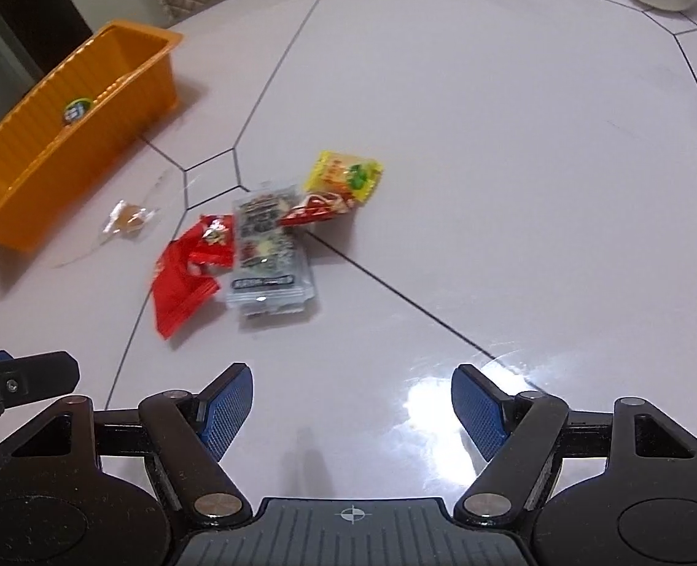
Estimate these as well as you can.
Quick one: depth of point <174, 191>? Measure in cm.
Close to 33.7 cm.
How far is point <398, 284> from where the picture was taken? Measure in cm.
The camera is 24.7 cm from point <398, 284>.
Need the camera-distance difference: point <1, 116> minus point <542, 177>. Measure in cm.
Around 182.8 cm deeper.
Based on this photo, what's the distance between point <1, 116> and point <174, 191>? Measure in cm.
That's roughly 281.4 cm.
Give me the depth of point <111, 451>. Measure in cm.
Point <111, 451> sits about 8.3 cm away.
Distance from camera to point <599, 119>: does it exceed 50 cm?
No.
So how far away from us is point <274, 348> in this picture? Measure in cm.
Somewhere near 24.7 cm.
